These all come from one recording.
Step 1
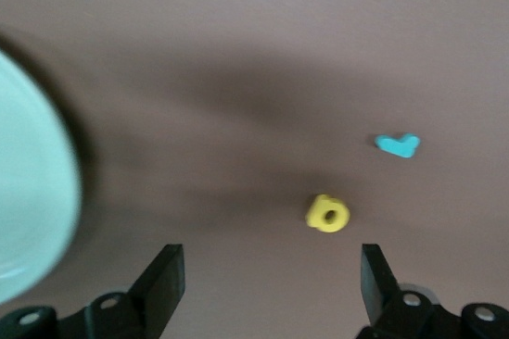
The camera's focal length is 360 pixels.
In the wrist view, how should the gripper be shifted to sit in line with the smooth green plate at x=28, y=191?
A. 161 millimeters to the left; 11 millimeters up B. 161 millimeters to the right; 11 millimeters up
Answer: A. 161 millimeters to the left; 11 millimeters up
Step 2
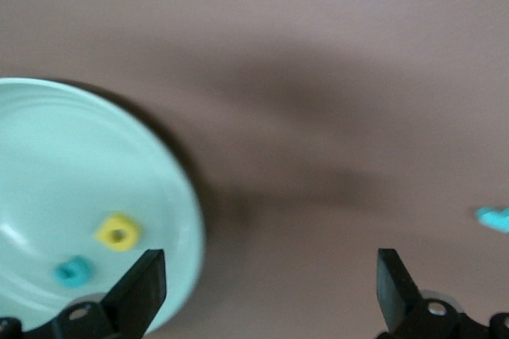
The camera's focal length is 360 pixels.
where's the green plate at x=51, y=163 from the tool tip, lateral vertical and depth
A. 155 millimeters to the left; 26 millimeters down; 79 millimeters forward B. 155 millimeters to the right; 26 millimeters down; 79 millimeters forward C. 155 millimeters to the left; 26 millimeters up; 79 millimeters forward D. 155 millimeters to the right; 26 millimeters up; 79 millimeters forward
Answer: C. 155 millimeters to the left; 26 millimeters up; 79 millimeters forward
